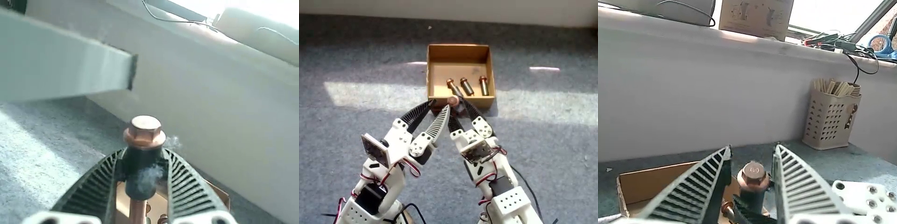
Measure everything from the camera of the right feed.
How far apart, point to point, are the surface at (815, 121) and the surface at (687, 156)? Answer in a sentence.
I get 35 centimetres.

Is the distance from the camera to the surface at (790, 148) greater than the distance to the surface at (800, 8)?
no

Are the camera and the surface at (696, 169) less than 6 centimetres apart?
no

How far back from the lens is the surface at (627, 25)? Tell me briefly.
Depth: 37 centimetres.

